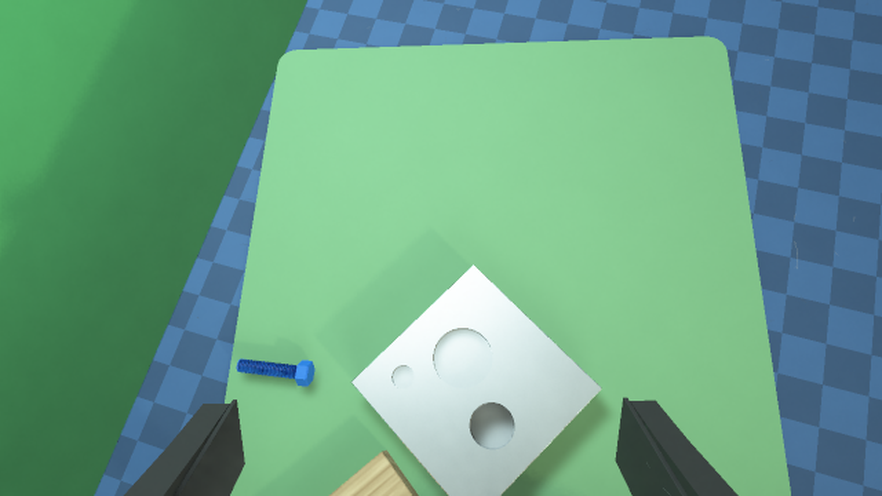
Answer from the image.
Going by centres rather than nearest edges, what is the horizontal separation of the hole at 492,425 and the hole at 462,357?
about 1.5 in
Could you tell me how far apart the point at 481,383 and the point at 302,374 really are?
about 4.0 in
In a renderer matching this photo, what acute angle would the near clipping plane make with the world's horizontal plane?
about 19 deg
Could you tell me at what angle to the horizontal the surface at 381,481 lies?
about 0 deg
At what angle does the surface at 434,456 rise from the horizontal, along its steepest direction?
about 0 deg
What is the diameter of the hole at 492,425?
about 0.9 in
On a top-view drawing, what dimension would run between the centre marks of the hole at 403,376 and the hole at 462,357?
about 1.3 in
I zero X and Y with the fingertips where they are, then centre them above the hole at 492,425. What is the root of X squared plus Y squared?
about 0.5 in
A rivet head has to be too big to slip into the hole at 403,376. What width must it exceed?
about 0.5 in
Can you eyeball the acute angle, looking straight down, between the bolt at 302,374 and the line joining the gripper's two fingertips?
about 7 deg
